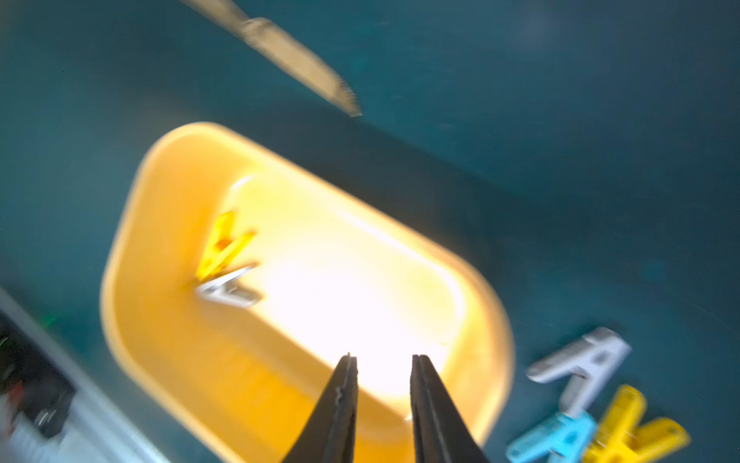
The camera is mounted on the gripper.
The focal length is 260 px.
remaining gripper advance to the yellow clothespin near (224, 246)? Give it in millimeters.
134 mm
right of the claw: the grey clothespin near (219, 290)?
no
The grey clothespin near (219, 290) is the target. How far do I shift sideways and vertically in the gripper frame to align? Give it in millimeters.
left: 137 mm, down: 58 mm
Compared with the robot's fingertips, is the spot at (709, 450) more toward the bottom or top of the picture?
bottom
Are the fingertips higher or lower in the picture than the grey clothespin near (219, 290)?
lower
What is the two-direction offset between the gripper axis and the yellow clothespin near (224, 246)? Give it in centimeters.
left: 13.4 cm, down: 2.7 cm
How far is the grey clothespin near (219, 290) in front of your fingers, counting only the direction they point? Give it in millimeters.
117 mm
